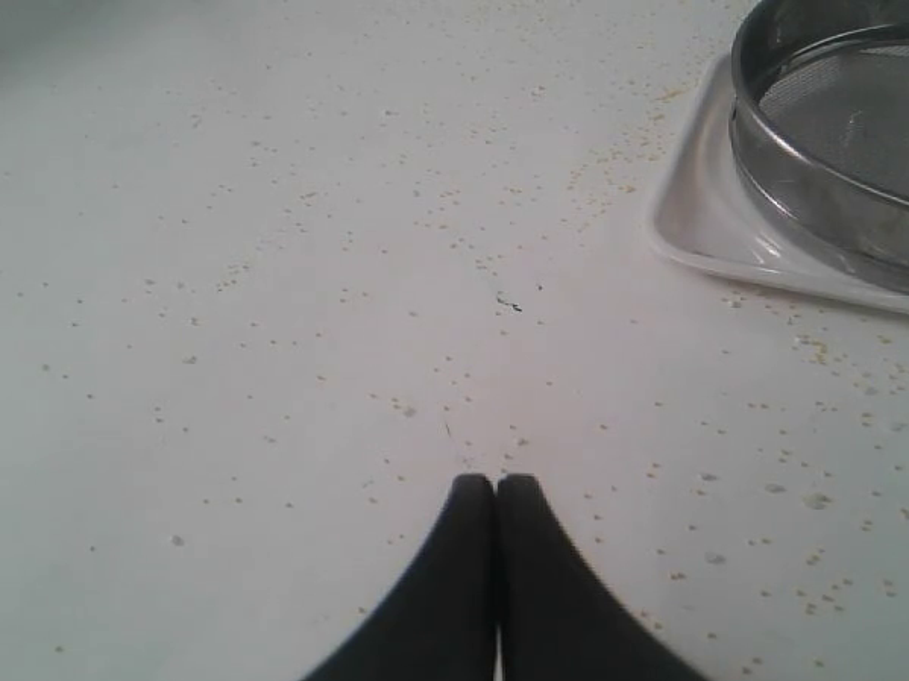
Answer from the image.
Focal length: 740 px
TCP centering move for the sieve at (820, 169): 13 centimeters right, 3 centimeters up.
side shift to align with the white tray at (691, 213): 10 centimeters right.
the sieve at (820, 169) offset from the fingertips along pointing direction: 19 centimeters.
tool tip to the white tray at (691, 213) along axis: 24 centimeters.
